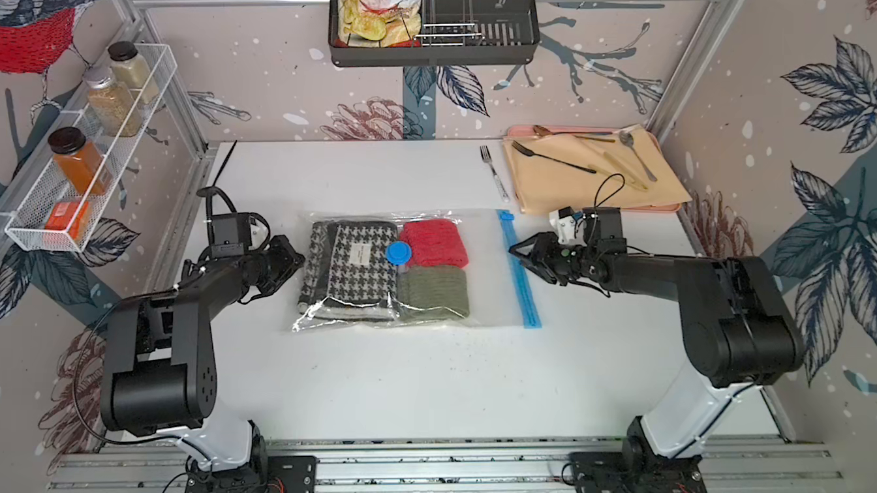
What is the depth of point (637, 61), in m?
1.14
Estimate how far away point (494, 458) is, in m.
0.78
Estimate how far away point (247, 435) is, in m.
0.66
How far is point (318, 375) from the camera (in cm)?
87.7
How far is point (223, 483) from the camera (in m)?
0.69
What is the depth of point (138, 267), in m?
1.03
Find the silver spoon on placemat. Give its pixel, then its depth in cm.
(626, 137), 123.0 cm
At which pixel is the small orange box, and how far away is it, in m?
(64, 216), 0.682 m
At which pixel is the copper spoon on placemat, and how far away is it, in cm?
(539, 131), 124.1 cm
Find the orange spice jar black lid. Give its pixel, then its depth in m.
(79, 162), 0.675 m
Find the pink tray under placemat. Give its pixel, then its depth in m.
(511, 132), 1.267 m
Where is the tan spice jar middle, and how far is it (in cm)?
(110, 101), 76.1 cm
